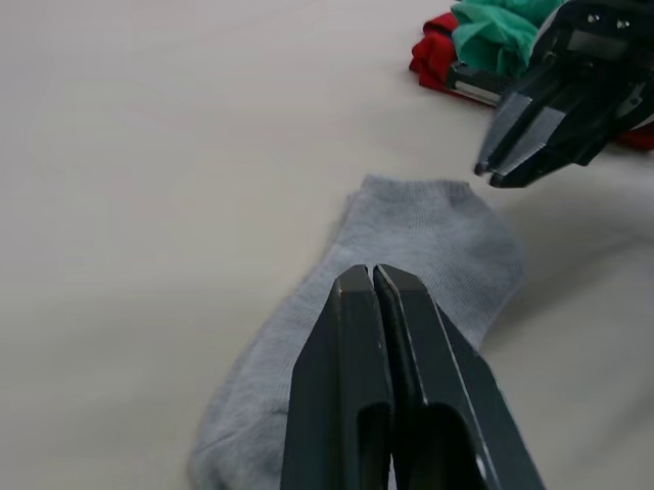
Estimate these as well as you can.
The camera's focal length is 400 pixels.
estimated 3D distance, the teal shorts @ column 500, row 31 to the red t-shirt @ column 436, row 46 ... 51 millimeters
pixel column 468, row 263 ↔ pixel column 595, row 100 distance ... 87 millimeters
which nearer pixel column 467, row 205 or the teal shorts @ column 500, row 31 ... Pixel column 467, row 205
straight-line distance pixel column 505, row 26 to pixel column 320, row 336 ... 337 millimeters
